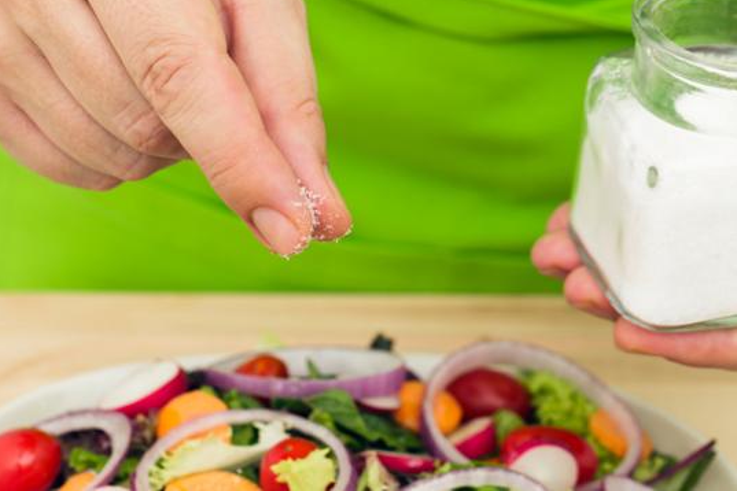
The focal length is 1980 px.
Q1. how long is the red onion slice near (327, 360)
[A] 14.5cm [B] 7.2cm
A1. B

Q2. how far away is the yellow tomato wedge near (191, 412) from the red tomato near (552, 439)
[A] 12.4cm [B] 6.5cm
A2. A

